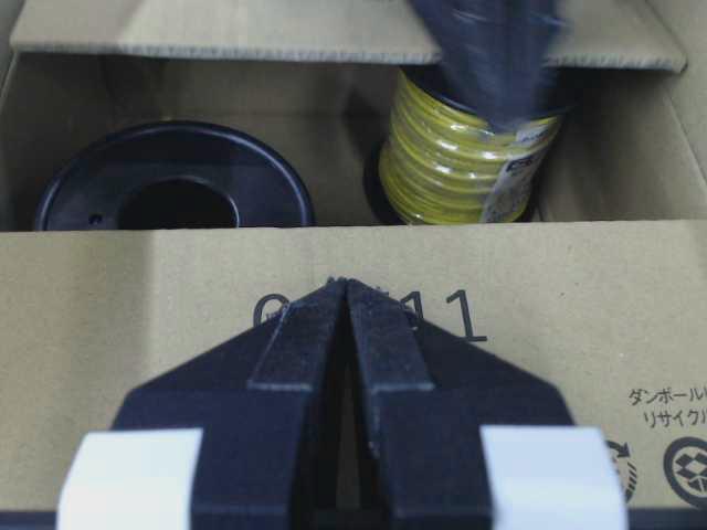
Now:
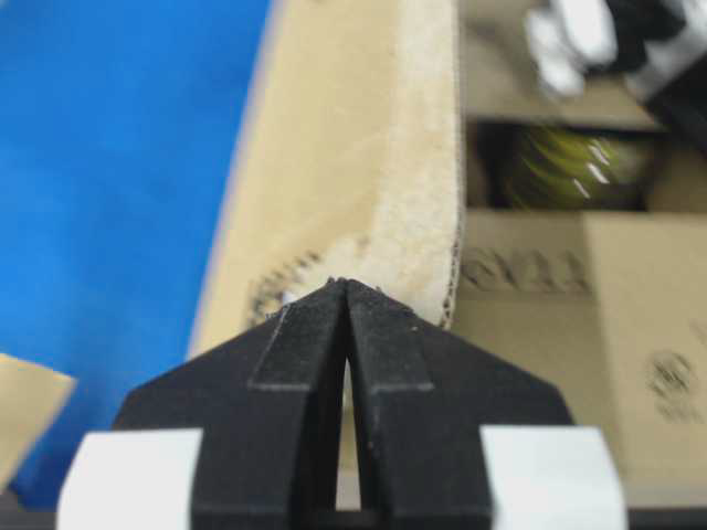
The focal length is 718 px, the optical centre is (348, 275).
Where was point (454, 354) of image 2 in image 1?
on the gripper
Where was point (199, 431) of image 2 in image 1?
on the gripper
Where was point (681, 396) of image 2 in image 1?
hidden
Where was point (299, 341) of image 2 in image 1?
on the gripper
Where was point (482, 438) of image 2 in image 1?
on the gripper
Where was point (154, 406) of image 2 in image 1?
on the gripper
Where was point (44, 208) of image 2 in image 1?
out of view
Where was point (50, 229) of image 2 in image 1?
out of view
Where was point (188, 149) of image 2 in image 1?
out of view
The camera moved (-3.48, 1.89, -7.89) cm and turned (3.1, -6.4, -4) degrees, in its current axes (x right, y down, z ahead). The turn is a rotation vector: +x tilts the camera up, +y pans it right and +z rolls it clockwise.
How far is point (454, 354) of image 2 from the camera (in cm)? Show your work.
Match in image 1: it moves with the camera, so can't triangulate
Estimated depth ~ 9.7 cm
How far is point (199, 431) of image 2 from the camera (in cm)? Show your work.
Match in image 1: it moves with the camera, so can't triangulate
Estimated depth ~ 7.4 cm
